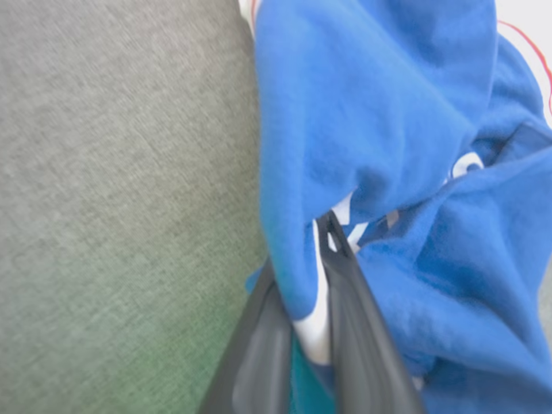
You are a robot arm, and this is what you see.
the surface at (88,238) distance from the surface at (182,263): 1.2 inches.
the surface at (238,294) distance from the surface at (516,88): 7.0 inches.
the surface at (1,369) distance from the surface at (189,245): 2.5 inches.
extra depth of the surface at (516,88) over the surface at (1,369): 2.0 inches.
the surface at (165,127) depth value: 4.1 inches.
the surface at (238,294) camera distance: 4.0 inches.
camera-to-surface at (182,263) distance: 3.9 inches.
